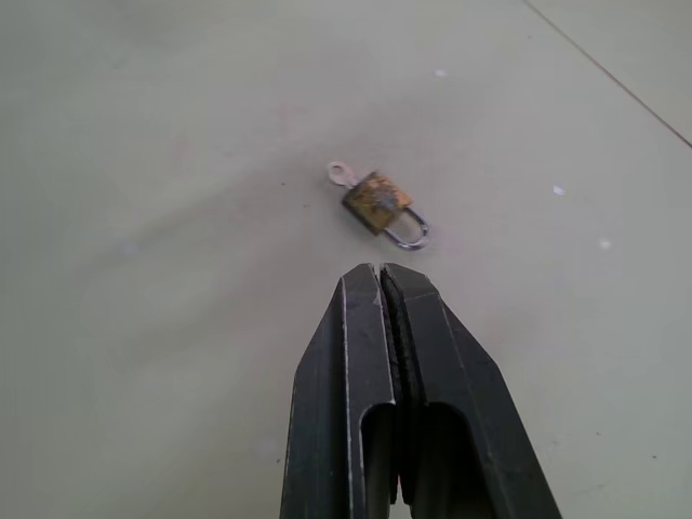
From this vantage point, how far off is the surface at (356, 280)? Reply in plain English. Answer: I'd estimate 3 inches.
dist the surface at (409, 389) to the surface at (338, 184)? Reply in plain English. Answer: Around 6 inches.
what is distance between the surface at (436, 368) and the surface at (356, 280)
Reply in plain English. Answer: ~1 inch
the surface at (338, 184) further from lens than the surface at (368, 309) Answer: yes
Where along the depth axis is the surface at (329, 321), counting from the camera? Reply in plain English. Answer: 3 inches, roughly.
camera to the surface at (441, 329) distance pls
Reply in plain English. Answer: 3 inches.
